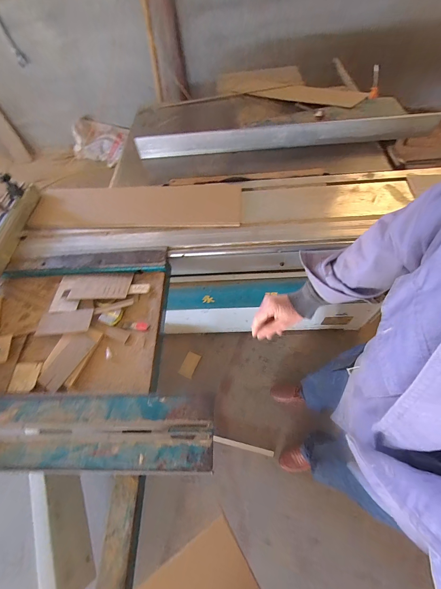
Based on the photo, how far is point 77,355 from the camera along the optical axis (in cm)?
65.9

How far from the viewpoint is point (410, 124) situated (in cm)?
93.7

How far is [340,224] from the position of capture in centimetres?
80.1

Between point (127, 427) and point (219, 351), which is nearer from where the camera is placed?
point (127, 427)

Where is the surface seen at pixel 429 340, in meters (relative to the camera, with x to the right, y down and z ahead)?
(0.173, 0.038, 0.209)

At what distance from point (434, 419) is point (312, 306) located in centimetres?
33.7

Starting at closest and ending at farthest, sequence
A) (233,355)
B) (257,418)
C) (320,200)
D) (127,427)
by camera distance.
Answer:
(127,427)
(320,200)
(257,418)
(233,355)

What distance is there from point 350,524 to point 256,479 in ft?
1.290

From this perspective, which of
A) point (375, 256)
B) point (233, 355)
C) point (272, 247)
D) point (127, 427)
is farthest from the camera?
point (233, 355)

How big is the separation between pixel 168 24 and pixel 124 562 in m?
2.615

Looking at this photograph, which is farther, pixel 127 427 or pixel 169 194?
pixel 169 194

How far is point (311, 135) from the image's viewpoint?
94.9cm

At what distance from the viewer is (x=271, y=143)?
97.5 cm

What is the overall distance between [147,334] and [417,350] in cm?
59.0

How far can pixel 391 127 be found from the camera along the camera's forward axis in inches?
36.80

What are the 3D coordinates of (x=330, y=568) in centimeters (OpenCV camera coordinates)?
(41.2, 102.5, 94.5)

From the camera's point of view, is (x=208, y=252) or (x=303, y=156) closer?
(x=208, y=252)

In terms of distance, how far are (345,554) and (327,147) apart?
1.569m

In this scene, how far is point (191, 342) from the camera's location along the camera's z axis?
4.828 feet

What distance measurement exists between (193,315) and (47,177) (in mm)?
1588

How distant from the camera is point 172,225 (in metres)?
0.817

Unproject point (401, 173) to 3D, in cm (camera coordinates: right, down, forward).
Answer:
(62.2, -41.4, 87.1)

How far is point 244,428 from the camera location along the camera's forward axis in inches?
48.48
